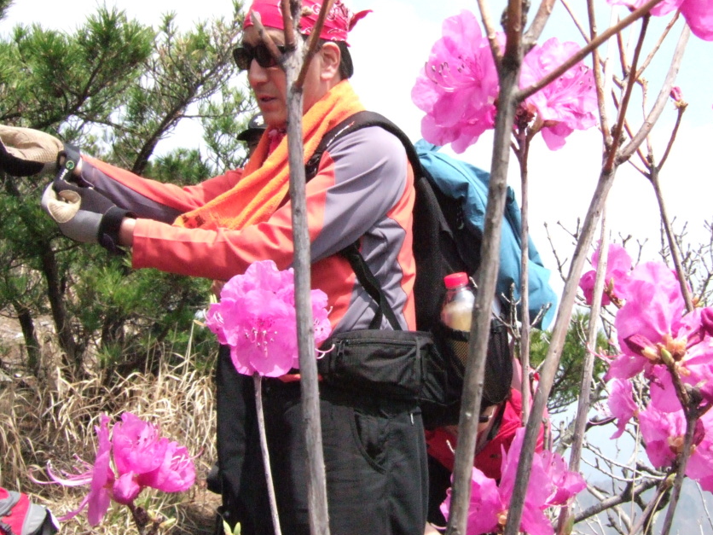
How far is the water bottle from me, looking through this camera?
1: 246 cm
2: 91 cm
3: 55 cm
4: 150 cm

1

How far is the jacket sleeve located at 329,212 from where the picture was taken?
1: 343 cm
2: 225 cm

2

In this picture, how far from the camera is the black glove located at 84,214?
1: 243 cm
2: 530 cm

1

For this image, determine the depth of the surface at 391,308.
1: 88 cm
2: 145 cm
3: 53 cm
4: 240 cm

4

Tell me how far into the scene the black waist pack sits, measured from the camera.
1: 42 cm
2: 230 cm
3: 131 cm
4: 74 cm

2

